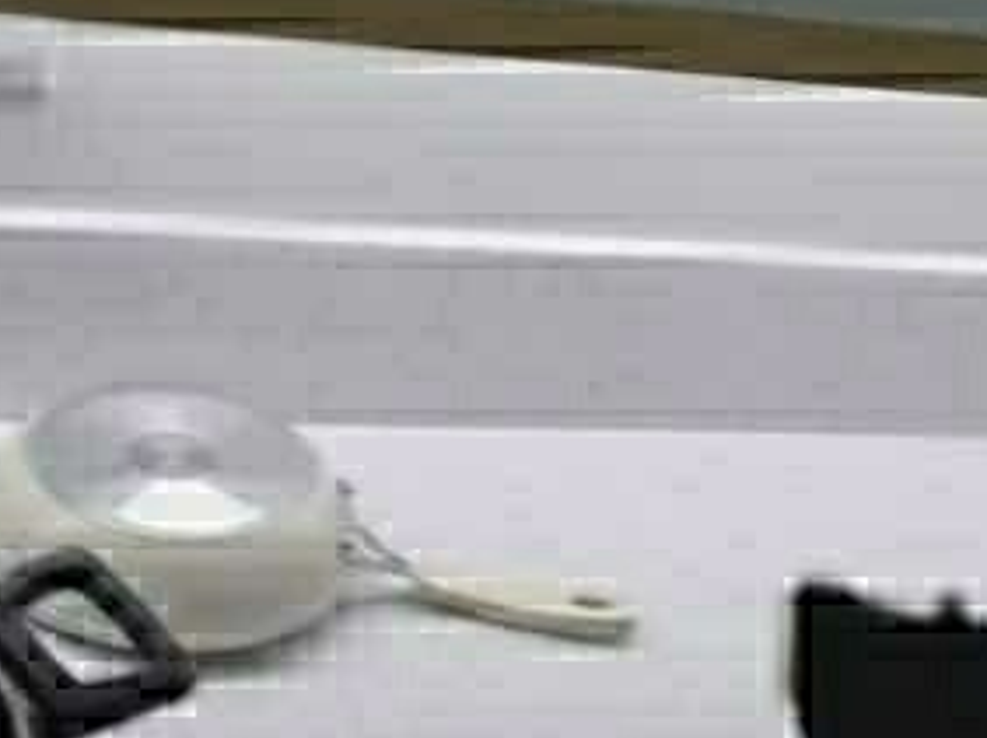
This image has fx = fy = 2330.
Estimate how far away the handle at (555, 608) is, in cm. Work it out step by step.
Actual span ≈ 7.9 cm
Edges: (417, 584), (634, 623)
Span in pixels = √((634 − 417)² + (623 − 584)²) = 220 px
Distance from the camera = focal length × actual span ÷ span in pixels = 2330 × 7.9 ÷ 220 = 83.7 cm
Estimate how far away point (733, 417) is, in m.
0.977
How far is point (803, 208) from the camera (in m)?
0.967
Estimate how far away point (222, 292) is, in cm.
89.5
